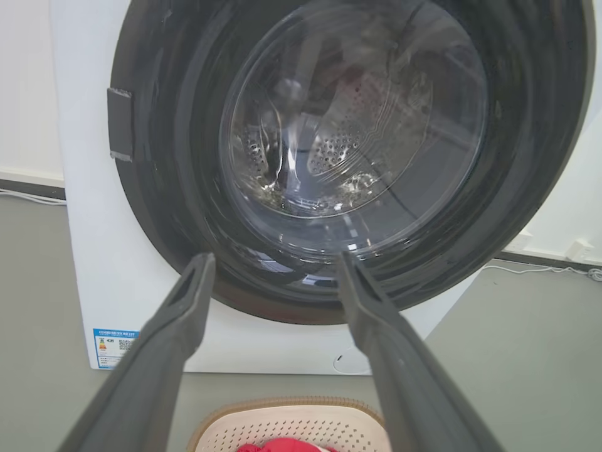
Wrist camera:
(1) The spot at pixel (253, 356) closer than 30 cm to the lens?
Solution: no
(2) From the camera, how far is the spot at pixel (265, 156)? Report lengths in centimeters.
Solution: around 34.6 cm
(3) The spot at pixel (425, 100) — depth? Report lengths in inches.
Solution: around 13.8 in
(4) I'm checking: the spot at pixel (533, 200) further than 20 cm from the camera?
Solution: yes
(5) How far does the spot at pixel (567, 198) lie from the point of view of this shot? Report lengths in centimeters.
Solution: around 92.7 cm
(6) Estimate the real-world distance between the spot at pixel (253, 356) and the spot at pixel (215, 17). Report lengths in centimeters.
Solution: around 45.9 cm
